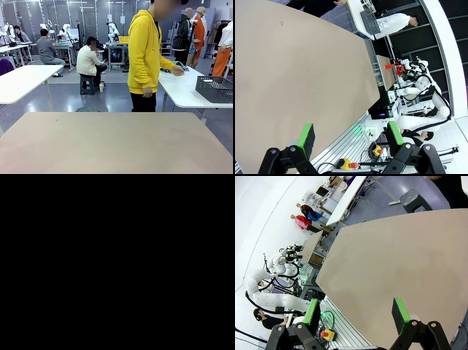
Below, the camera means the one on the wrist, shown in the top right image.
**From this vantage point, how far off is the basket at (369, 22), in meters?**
1.397

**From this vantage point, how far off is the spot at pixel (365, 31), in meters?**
1.401

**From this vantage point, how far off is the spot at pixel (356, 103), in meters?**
0.766

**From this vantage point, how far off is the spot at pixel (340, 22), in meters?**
2.629

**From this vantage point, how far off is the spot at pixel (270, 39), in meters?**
0.343

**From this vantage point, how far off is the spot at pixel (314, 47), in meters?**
0.539

